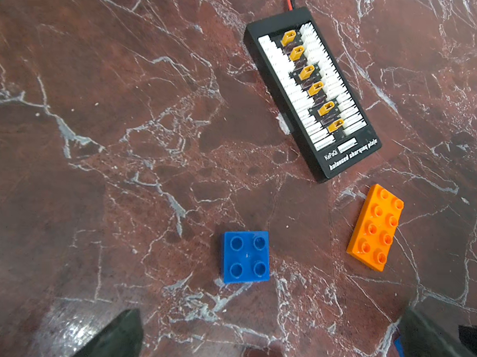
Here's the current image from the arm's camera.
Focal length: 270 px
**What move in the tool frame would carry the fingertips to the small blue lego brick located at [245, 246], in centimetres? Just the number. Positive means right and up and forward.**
[-1.6, -4.0, 8.0]

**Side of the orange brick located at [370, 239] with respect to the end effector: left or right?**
right

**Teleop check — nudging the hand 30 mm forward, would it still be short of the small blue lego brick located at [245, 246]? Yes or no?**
Yes

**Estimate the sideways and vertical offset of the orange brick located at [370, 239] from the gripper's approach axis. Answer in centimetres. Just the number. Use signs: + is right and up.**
[8.6, -6.4]

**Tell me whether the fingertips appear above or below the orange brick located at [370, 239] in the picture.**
Below

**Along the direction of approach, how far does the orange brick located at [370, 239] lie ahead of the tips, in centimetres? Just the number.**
11.3

